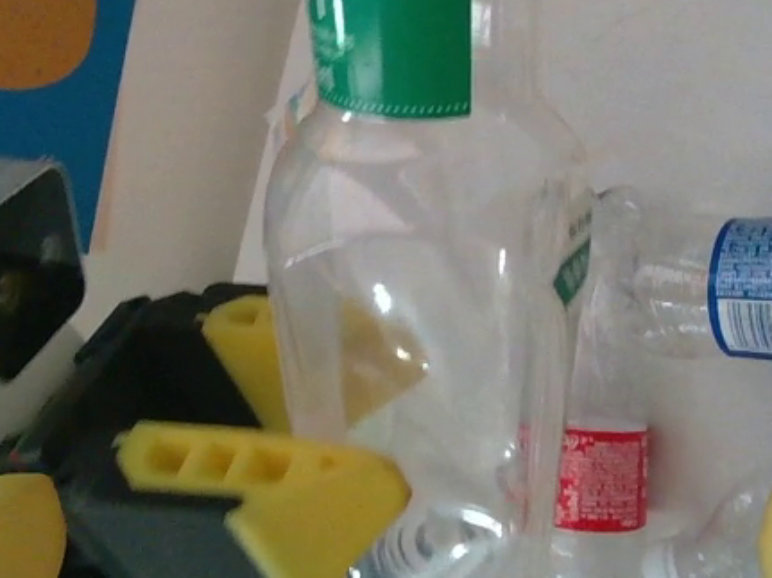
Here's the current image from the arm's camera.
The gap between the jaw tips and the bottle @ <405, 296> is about 4.5 cm.
